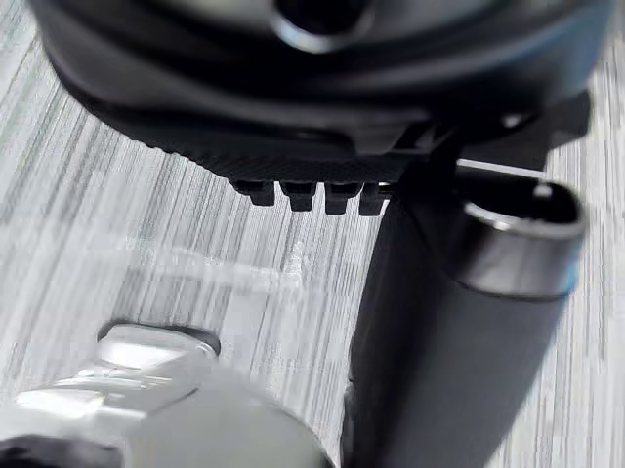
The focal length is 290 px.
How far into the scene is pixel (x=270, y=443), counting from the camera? 0.176 metres
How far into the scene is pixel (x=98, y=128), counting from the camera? 0.519 metres
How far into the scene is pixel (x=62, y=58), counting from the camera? 0.041 metres
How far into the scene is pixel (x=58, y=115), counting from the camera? 0.501 metres
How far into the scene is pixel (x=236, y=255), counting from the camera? 0.559 metres
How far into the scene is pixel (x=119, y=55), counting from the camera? 0.039 metres
